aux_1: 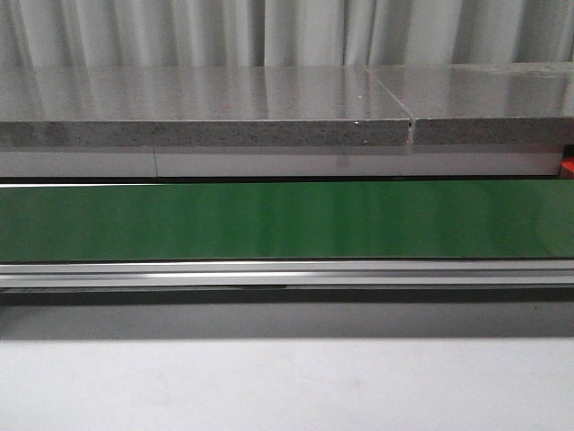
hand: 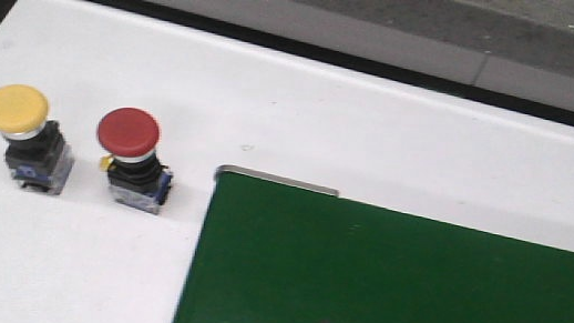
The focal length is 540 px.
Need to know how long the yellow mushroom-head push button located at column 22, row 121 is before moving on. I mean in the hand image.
Roughly 0.079 m at its longest.
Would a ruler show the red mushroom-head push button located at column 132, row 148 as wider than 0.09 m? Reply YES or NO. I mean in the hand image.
NO
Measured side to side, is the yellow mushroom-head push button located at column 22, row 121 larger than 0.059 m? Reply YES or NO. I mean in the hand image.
NO
